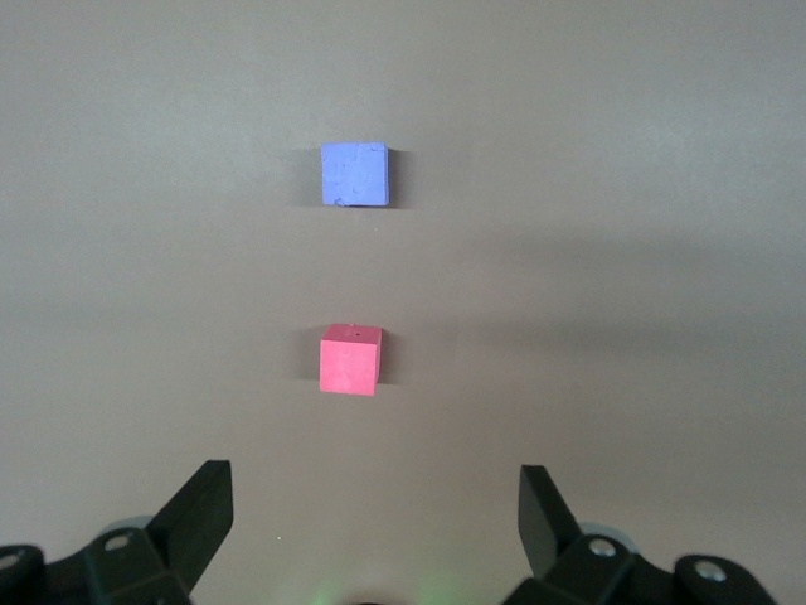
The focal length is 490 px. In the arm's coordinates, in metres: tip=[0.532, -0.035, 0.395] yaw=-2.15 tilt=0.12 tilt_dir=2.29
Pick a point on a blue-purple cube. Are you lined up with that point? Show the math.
Blue-purple cube: at (354, 167)
Where the gripper would land: (409, 289)
Gap right in the image ≈ -0.048 m
Gap up in the image ≈ 0.132 m
Image right, in the arm's axes = (cos(yaw), sin(yaw)) = (cos(-2.15), sin(-2.15)) = (-0.547, -0.837)
Image up, in the arm's axes = (-sin(yaw), cos(yaw)) = (0.837, -0.547)
Move = gap right · image right + gap up · image up = -0.048 · (-0.547, -0.837) + 0.132 · (0.837, -0.547) = (0.137, -0.032) m
Goal = tip + move = (0.532, -0.035) + (0.137, -0.032) = (0.669, -0.067) m
Length of the move = √(0.137² + (-0.032)²) = 0.141 m
Lined up (within 0.02 m)? 0.141 ≥ 0.02, so no
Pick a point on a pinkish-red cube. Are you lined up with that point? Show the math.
Pinkish-red cube: at (350, 347)
Where the gripper would land: (409, 289)
Gap right in the image ≈ -0.061 m
Gap up in the image ≈ -0.051 m
Image right, in the arm's axes = (cos(yaw), sin(yaw)) = (cos(-2.15), sin(-2.15)) = (-0.547, -0.837)
Image up, in the arm's axes = (-sin(yaw), cos(yaw)) = (0.837, -0.547)
Move = gap right · image right + gap up · image up = -0.061 · (-0.547, -0.837) + (-0.051) · (0.837, -0.547) = (-0.009, 0.079) m
Goal = tip + move = (0.532, -0.035) + (-0.009, 0.079) = (0.523, 0.044) m
Length of the move = √((-0.009)² + 0.079²) = 0.080 m
Lined up (within 0.02 m)? 0.080 ≥ 0.02, so no
